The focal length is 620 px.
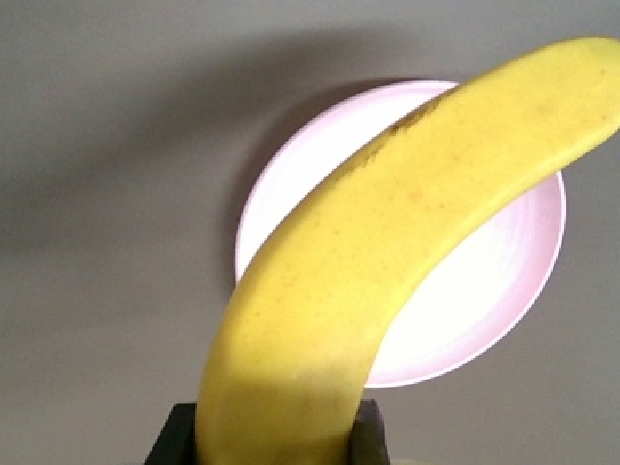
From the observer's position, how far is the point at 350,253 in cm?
13.7

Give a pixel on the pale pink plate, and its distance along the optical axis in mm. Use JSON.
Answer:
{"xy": [504, 290], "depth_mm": 396}

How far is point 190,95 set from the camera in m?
0.315

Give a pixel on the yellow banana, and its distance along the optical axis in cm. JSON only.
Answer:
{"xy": [408, 238], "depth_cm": 13.9}

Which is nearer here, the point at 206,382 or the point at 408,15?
the point at 206,382

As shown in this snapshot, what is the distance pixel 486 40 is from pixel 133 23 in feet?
0.607

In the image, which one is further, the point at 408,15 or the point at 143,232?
the point at 143,232

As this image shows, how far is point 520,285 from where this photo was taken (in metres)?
0.392

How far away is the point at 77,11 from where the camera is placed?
0.944ft

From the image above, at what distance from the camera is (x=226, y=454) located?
13.1 centimetres

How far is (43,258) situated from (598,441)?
441mm

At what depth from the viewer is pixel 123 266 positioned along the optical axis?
0.352 m

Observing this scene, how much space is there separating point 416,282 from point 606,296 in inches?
13.63

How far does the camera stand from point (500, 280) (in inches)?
15.50

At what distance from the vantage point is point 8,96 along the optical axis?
29.9 centimetres

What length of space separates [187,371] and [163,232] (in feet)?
0.327

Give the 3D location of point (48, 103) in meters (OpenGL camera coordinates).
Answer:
(-0.129, 0.064, -0.304)

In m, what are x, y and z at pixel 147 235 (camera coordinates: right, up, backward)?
(-0.090, -0.002, -0.346)

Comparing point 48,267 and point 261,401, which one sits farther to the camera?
point 48,267
